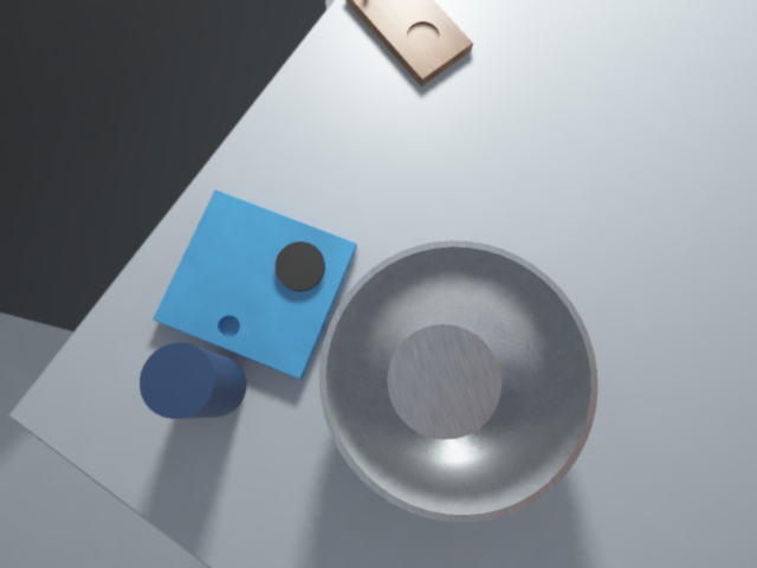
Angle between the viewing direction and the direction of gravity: 12°
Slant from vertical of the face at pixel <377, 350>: 51°
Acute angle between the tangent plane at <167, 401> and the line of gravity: 90°
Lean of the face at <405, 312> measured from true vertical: 47°
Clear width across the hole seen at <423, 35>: 3 cm
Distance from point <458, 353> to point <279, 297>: 14 cm
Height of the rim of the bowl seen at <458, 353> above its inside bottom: 8 cm
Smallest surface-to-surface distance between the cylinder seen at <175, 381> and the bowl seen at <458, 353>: 6 cm
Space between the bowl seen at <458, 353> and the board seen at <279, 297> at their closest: 3 cm
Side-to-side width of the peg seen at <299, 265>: 4 cm
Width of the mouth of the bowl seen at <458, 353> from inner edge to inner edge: 17 cm
